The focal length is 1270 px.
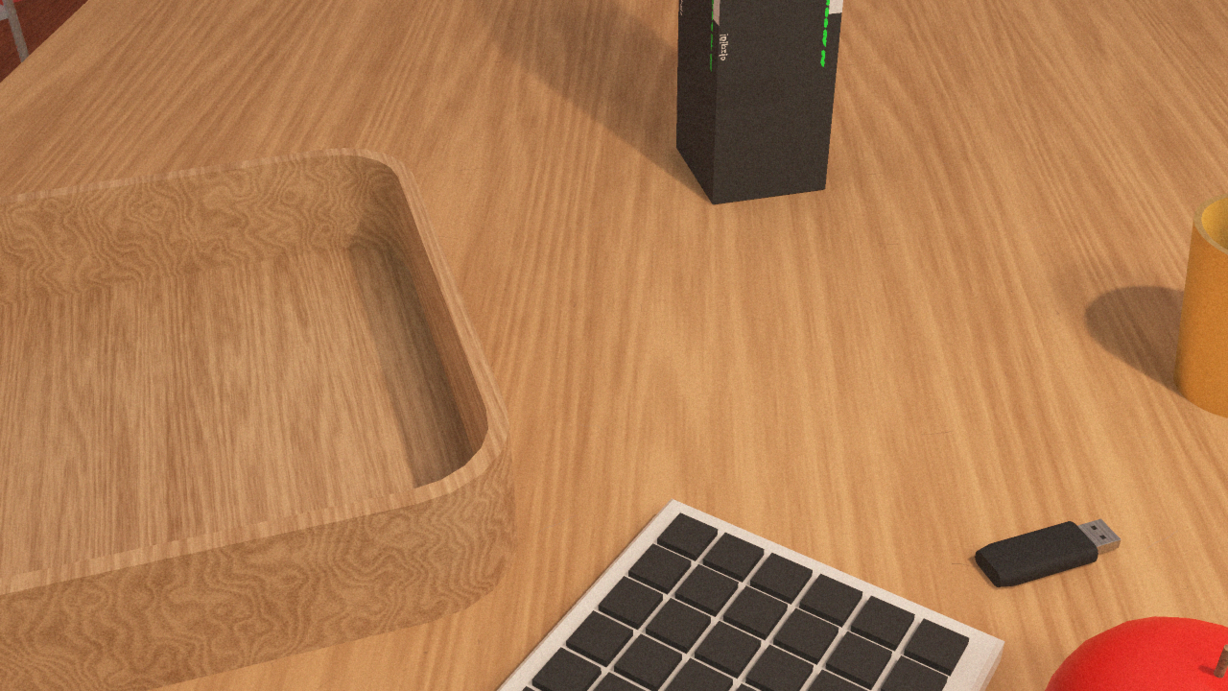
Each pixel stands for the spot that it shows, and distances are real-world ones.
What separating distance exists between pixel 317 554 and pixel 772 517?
0.175m

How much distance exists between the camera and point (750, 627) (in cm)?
42.3

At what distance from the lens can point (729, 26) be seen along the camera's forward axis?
0.631 meters

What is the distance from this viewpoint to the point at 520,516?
1.614ft

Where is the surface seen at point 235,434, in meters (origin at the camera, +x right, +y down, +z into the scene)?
(-0.158, 0.037, 0.530)

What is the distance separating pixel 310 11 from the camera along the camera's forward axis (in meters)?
0.929

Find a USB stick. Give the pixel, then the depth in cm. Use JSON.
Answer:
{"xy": [1045, 552], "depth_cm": 46.2}

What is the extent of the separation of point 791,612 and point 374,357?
23.6cm

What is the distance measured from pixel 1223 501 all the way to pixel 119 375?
1.526 feet

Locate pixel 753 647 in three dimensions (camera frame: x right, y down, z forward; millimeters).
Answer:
(46, 99, 416)

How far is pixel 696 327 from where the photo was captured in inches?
23.41

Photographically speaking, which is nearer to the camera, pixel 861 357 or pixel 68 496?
pixel 68 496

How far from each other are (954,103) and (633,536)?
16.95 inches

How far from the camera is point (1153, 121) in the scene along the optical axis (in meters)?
0.765

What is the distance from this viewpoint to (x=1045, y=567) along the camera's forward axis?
18.01 inches

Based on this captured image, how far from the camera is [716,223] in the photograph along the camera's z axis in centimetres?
67.3

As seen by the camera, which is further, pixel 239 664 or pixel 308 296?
pixel 308 296

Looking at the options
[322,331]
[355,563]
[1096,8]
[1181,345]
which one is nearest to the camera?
[355,563]
